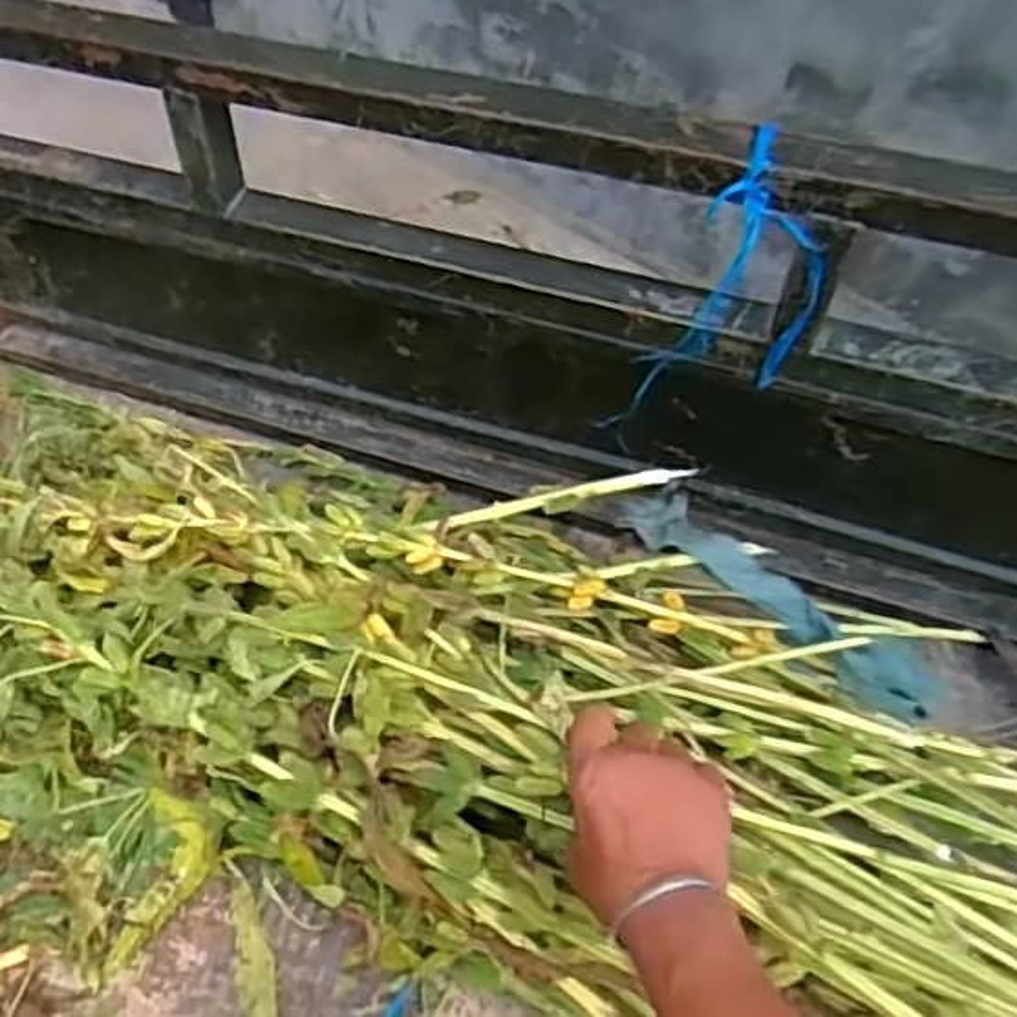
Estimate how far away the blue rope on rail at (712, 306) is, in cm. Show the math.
Edges: (768, 124), (620, 424)
True span ≈ 22.0 cm
Span in pixels = √((768 − 620)² + (424 − 124)²) = 335 px
Focal length ≈ 1030 px
Depth = focal length × true span ÷ span in pixels = 1030 × 22.0 ÷ 335 = 67.6 cm
